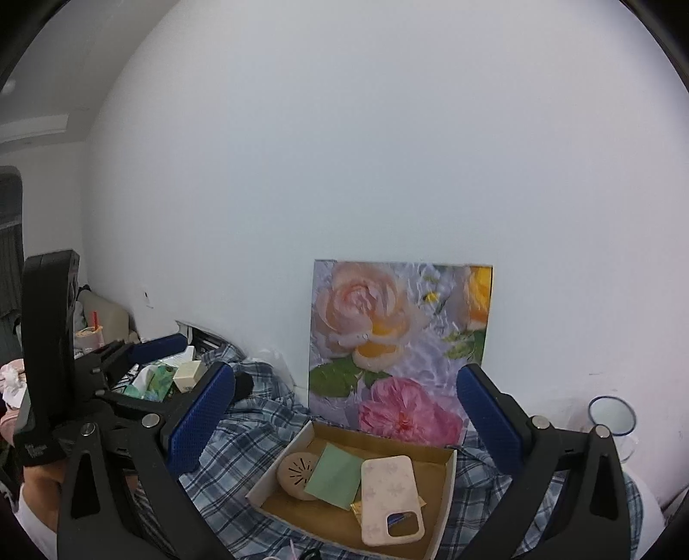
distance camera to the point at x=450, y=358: 352 mm.
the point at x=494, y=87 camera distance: 276 mm.
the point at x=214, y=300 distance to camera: 639 mm.
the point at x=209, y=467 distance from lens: 308 mm.
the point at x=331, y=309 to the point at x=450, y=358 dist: 211 mm.
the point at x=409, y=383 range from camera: 380 mm.
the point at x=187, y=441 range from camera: 63 mm.
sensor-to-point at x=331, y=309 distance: 450 mm.
